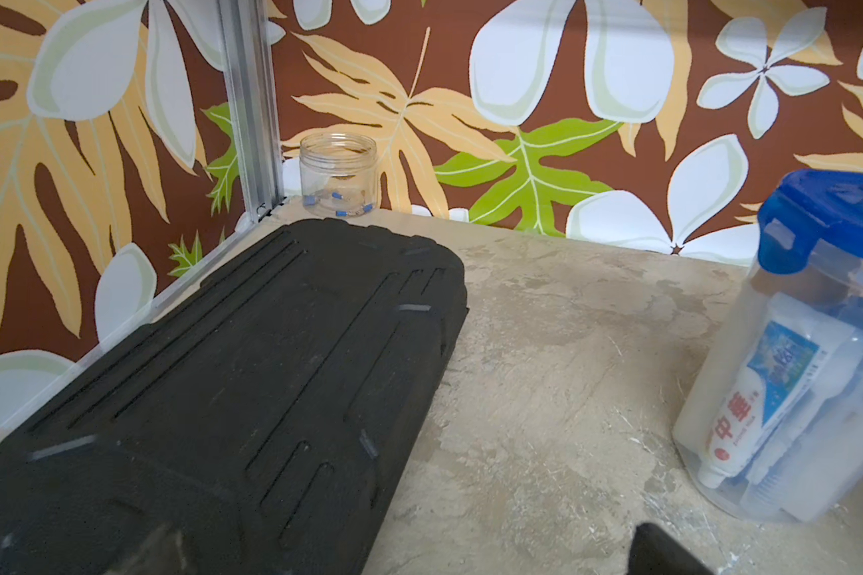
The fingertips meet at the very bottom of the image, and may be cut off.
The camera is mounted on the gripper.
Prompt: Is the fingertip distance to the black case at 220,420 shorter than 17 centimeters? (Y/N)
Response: Y

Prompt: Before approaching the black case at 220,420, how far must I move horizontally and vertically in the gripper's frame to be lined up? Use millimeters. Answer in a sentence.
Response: In the gripper's frame, pointing the fingers straight at the black case at 220,420 calls for a shift of 72 millimeters left and 30 millimeters down.

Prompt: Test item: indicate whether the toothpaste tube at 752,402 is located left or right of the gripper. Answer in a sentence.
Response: The toothpaste tube at 752,402 is positioned to the gripper's right.

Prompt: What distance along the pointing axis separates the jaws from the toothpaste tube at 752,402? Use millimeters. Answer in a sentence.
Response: The axial distance from the jaws to the toothpaste tube at 752,402 is 98 millimeters.

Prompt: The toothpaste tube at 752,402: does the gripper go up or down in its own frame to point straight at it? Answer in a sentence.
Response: For pointing at the toothpaste tube at 752,402, the required vertical shift in gripper coordinates is down.

